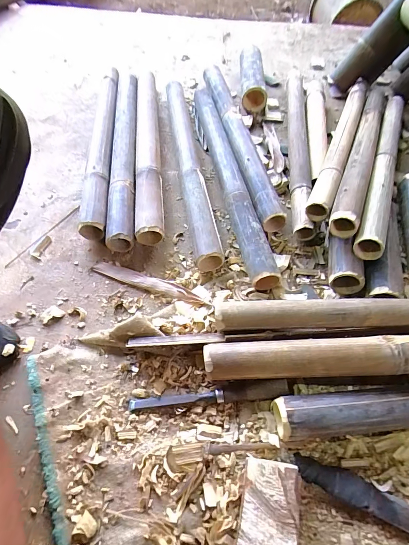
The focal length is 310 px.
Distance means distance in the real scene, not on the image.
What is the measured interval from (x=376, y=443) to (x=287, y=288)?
0.271 m

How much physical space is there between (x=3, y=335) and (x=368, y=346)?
57.9cm

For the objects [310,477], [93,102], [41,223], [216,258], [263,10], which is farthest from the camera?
[263,10]

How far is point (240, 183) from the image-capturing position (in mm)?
648

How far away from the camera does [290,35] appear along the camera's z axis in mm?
1199

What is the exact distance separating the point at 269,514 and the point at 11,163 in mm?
530

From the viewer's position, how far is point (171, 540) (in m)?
0.382

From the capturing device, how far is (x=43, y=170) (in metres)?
0.743

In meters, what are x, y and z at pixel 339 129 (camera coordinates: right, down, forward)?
(0.337, -0.356, 0.761)

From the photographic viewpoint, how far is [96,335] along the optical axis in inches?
20.18

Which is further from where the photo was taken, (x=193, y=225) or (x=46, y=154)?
(x=46, y=154)

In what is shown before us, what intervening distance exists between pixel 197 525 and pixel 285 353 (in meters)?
0.245

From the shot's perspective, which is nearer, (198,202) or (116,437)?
(116,437)

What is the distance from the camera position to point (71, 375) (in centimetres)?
49.1

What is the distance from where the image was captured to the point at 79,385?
19.11 inches

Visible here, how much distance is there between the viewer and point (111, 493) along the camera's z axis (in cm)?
41.3

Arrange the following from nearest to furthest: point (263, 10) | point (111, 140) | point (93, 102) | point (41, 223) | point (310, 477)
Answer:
point (310, 477)
point (41, 223)
point (111, 140)
point (93, 102)
point (263, 10)

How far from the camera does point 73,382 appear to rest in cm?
48.7

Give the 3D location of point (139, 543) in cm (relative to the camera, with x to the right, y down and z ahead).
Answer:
(-8.2, 34.1, 38.4)

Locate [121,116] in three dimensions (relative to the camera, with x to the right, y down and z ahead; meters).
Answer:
(-0.211, -0.395, 0.772)

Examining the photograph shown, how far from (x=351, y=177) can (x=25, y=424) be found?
2.315 ft

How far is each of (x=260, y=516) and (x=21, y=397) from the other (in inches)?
15.17

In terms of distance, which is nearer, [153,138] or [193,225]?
[193,225]
